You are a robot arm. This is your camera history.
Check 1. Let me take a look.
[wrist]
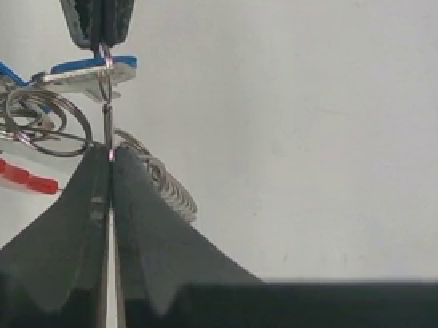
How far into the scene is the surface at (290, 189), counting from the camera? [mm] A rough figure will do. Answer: 411mm
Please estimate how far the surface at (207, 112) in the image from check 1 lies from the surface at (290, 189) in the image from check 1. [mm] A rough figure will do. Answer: 73mm
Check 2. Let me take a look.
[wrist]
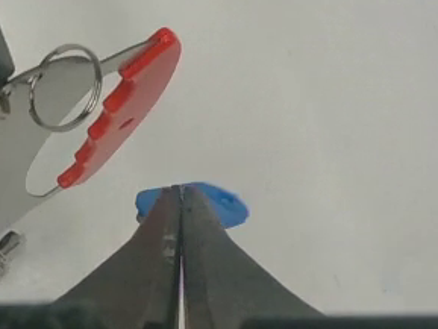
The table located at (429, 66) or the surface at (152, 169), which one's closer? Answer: The surface at (152, 169)
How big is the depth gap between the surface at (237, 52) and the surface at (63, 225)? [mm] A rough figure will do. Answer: 70mm
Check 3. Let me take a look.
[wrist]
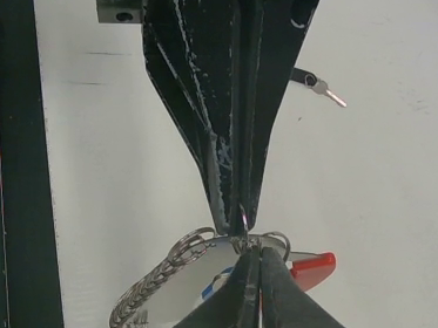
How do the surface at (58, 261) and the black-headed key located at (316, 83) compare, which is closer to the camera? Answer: The surface at (58, 261)
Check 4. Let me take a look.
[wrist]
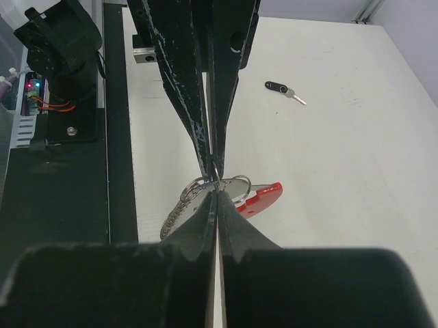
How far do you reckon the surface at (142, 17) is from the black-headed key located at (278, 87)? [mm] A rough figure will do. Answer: 437mm
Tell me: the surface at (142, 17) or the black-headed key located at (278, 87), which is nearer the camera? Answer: The surface at (142, 17)
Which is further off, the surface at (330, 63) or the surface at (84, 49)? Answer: The surface at (330, 63)
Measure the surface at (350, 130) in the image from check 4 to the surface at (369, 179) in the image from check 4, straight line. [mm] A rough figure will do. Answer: 109mm
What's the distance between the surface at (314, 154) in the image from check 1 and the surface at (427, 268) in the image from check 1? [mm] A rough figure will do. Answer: 111mm
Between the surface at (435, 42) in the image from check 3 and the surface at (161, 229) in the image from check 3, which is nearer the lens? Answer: The surface at (161, 229) in the image from check 3
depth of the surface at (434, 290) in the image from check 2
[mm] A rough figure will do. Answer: 439mm
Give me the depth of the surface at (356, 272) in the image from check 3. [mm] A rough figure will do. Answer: 446mm
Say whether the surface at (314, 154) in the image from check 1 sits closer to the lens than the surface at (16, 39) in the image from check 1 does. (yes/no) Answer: No
